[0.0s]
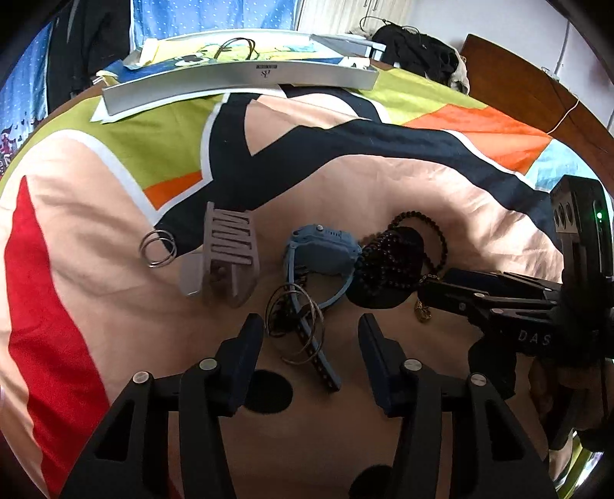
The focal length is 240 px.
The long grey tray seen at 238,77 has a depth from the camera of 190 mm.
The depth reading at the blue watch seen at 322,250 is 163 mm.
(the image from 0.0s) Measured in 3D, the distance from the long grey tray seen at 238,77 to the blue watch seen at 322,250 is 209 mm.
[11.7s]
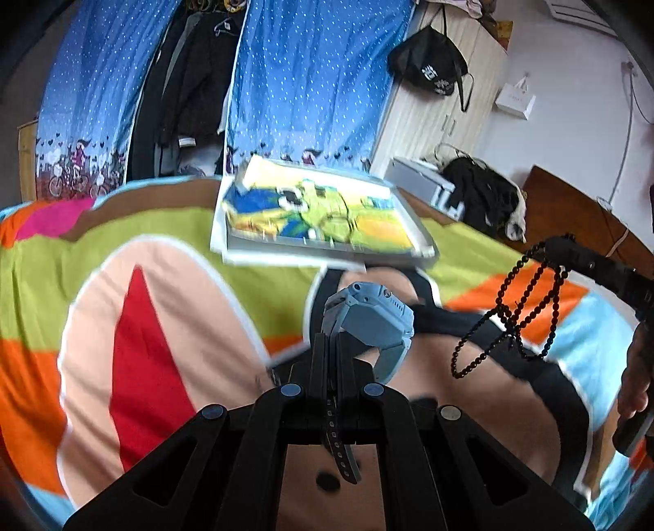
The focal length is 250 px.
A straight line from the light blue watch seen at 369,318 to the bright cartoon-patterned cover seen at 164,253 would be 276 mm long.
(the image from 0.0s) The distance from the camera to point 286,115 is 220 mm.
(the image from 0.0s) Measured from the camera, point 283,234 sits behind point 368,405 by 67 mm.
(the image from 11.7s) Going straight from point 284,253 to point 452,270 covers 321 mm.
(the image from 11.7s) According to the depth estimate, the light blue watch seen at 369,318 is 133 mm from the camera.
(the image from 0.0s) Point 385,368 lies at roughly 78 mm from the camera.
